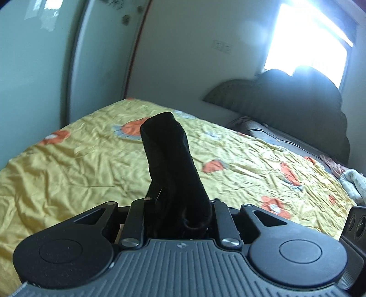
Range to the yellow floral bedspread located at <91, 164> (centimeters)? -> It's roughly 31.8 centimeters from the lens.
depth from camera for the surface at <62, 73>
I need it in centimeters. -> Approximately 65.2 centimeters.
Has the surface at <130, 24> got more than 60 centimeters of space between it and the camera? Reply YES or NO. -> YES
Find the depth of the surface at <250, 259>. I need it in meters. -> The depth is 0.052 meters.
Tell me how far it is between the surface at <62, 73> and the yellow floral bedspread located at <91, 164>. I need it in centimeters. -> Close to 70.3 centimeters.
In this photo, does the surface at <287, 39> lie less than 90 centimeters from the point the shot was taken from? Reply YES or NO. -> NO
